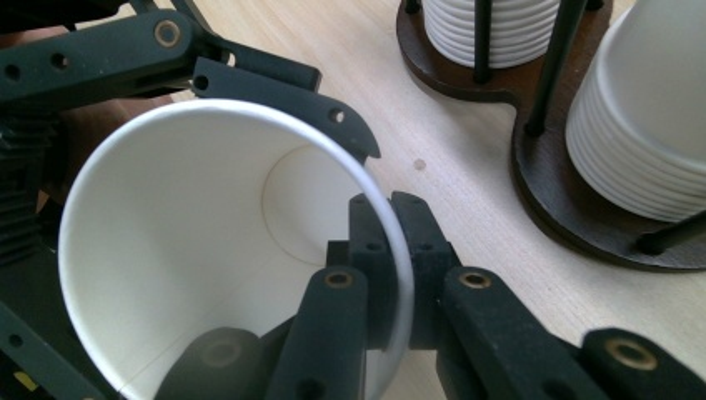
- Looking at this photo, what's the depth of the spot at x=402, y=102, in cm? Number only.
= 20.2
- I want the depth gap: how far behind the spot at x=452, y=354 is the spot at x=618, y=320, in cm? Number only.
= 7.1
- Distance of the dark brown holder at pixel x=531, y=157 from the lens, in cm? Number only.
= 16.2
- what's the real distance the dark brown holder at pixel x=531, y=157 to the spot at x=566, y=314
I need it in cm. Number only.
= 6.8
